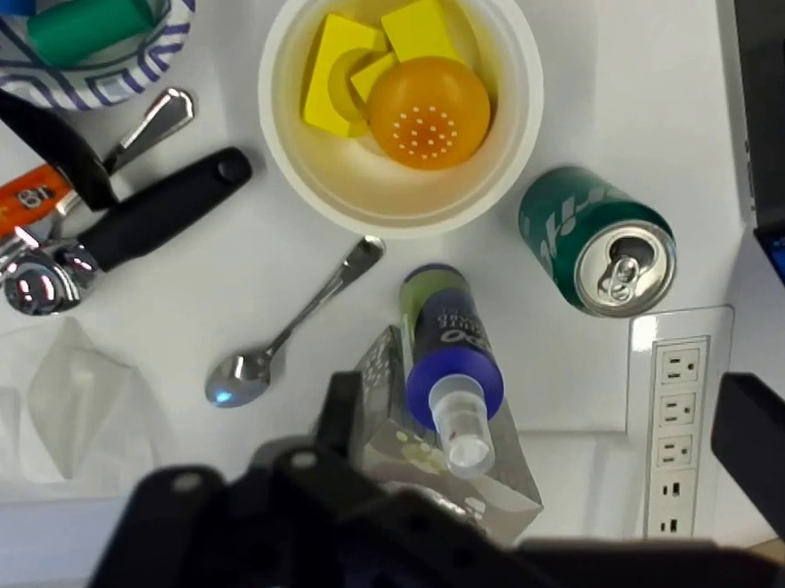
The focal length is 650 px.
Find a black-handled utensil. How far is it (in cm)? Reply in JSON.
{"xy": [146, 221], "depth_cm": 40.6}
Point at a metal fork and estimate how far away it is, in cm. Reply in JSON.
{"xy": [170, 114], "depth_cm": 40.1}
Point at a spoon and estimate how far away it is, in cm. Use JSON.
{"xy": [237, 384], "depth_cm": 47.2}
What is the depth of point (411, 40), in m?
0.350
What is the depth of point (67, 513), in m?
0.525
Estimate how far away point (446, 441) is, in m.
0.285
